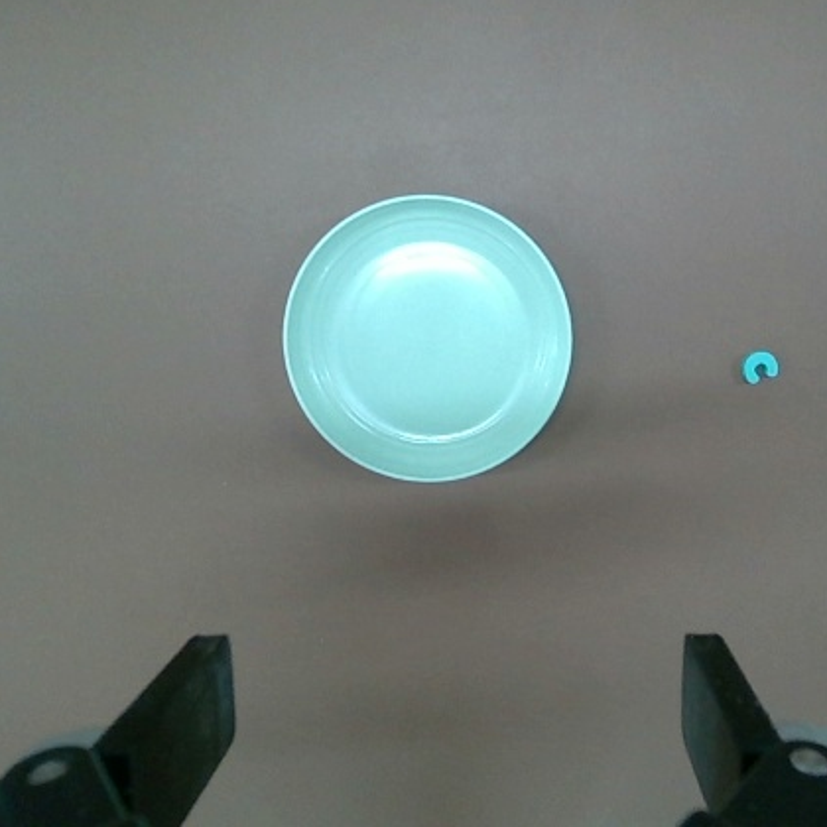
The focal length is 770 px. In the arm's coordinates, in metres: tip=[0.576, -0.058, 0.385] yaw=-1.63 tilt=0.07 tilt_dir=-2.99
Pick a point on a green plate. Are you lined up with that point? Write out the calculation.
Green plate: at (428, 339)
Spot straight below the gripper: (486, 367)
Offset right in the picture ≈ -0.040 m
Offset up in the picture ≈ 0.021 m
Picture right, in the arm's axes = (cos(yaw), sin(yaw)) = (cos(-1.63), sin(-1.63)) = (-0.059, -0.998)
Picture up, in the arm's axes = (-sin(yaw), cos(yaw)) = (0.998, -0.059)
Move = offset right × picture right + offset up × picture up = -0.040 × (-0.059, -0.998) + 0.021 × (0.998, -0.059) = (0.023, 0.039) m
Target = tip + move = (0.576, -0.058) + (0.023, 0.039) = (0.599, -0.019) m
Distance to move = √(0.023² + 0.039²) = 0.045 m
Lined up (within 0.02 m)? 0.045 ≥ 0.02, so no
